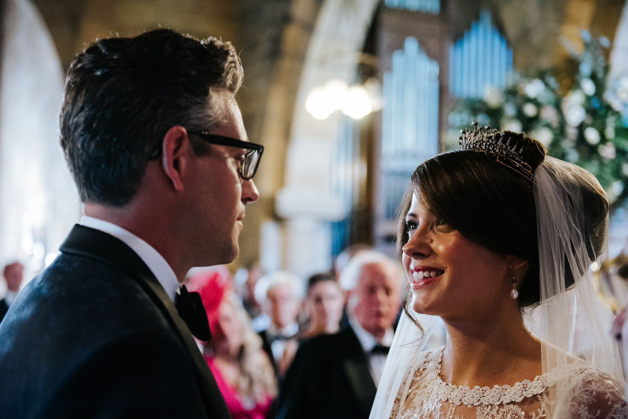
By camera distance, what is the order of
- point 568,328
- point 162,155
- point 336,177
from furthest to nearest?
point 336,177 → point 568,328 → point 162,155

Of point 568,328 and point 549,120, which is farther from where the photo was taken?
point 549,120

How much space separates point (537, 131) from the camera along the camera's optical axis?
433 centimetres

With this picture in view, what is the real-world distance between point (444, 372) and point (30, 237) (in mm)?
7180

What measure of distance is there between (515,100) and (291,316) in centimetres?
266

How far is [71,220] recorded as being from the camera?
275 inches

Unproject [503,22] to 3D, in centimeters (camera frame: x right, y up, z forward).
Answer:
(332, 327, 947)

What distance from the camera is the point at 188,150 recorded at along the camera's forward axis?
127cm

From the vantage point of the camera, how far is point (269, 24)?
7523 millimetres

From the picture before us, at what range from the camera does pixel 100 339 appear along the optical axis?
1007mm

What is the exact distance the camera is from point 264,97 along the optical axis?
303 inches

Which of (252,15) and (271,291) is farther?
(252,15)

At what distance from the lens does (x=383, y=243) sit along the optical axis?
374 inches

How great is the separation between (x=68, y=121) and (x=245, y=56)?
7074mm

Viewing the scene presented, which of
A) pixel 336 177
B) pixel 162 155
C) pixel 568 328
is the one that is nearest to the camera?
pixel 162 155

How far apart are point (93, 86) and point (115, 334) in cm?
57

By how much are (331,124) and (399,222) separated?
6.49 metres

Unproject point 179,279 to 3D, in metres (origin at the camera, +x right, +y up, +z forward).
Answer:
(-0.34, -0.18, 1.36)

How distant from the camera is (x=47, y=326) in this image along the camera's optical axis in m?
1.05

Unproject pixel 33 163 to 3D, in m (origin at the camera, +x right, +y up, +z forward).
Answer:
(-4.13, 0.68, 7.98)

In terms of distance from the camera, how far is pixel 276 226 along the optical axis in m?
8.16

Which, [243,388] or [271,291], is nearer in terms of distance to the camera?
[243,388]

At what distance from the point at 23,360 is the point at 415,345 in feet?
4.32
